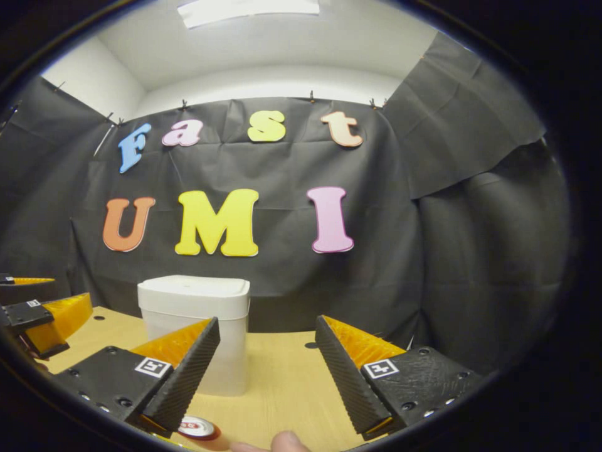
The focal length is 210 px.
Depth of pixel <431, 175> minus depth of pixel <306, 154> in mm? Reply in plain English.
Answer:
Estimated -189 mm.
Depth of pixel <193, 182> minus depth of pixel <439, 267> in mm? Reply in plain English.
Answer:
Estimated 141 mm.
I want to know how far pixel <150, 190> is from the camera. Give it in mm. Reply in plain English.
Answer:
Approximately 762 mm.
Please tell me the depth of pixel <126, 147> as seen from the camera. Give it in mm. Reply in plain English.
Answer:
I'd say 781 mm.
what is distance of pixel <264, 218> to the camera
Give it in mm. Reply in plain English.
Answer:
Somewhere near 808 mm.
